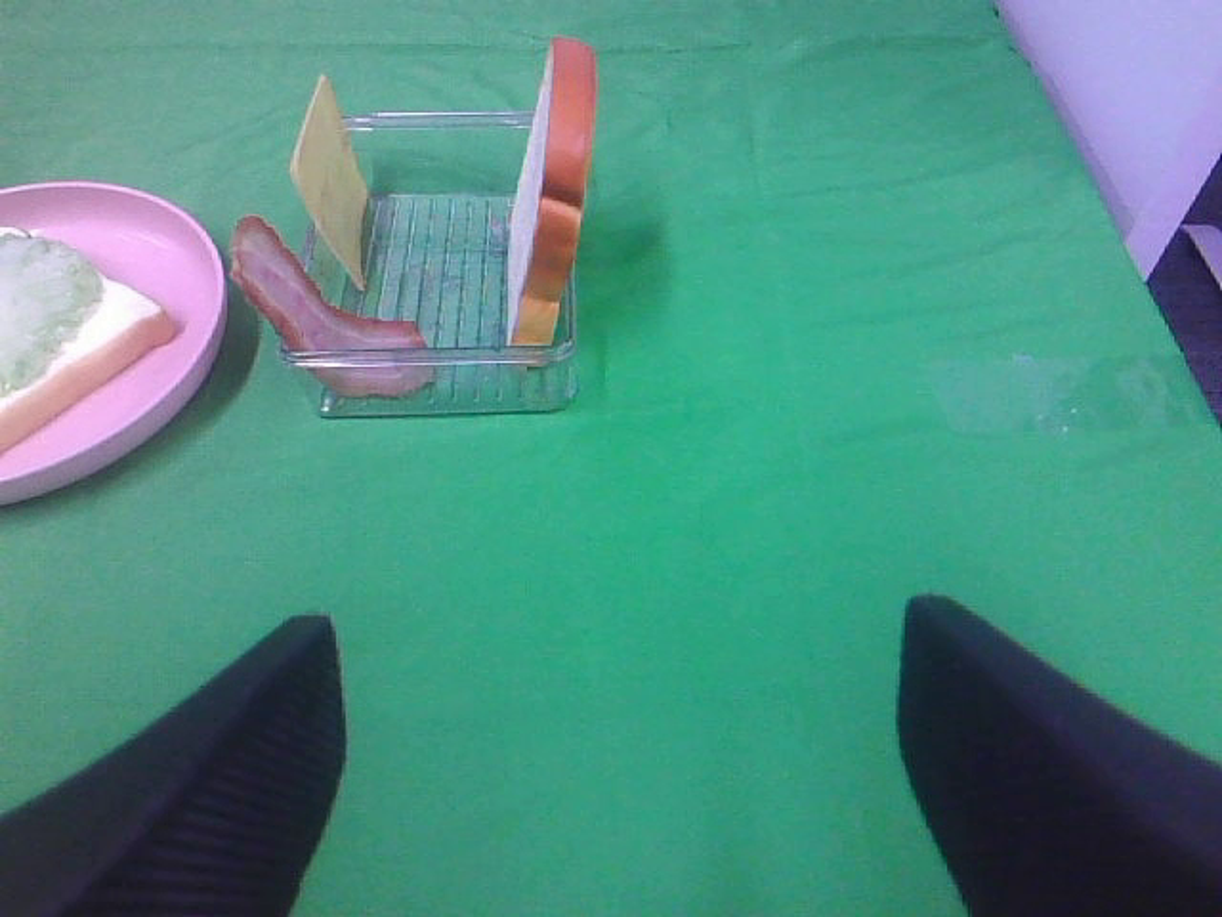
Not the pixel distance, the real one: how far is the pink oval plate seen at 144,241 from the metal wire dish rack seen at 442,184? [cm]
About 16.8 centimetres.
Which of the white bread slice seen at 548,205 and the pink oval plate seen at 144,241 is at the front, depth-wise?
That would be the white bread slice.
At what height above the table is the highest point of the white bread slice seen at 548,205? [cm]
Its top is 13.1 centimetres up.
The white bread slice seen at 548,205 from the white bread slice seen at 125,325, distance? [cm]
The distance is about 22.2 centimetres.
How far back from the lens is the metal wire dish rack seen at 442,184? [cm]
Around 57.9 centimetres.
